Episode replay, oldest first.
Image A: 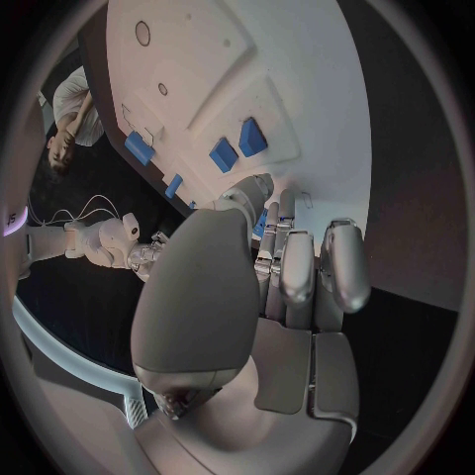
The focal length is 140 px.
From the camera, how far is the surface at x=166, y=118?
That's 13.0cm.
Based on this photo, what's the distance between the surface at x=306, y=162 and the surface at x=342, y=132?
~3.6cm
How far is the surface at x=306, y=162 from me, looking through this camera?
Approximately 9.4cm.
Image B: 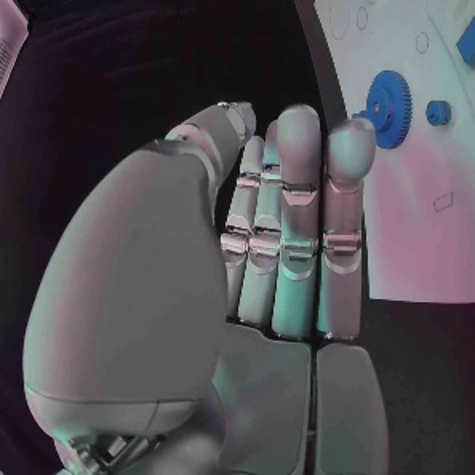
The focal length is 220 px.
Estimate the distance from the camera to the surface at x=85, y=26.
It's 74.3cm away.
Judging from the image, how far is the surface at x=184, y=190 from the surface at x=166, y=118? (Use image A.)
15.2cm
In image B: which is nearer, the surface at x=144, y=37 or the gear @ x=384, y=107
Going with the gear @ x=384, y=107.
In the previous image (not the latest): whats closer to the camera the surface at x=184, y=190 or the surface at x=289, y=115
The surface at x=289, y=115 is closest.
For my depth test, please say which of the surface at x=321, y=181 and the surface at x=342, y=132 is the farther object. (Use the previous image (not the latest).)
The surface at x=321, y=181 is the farther one.
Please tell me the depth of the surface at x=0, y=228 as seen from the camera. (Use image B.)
About 69.9cm.
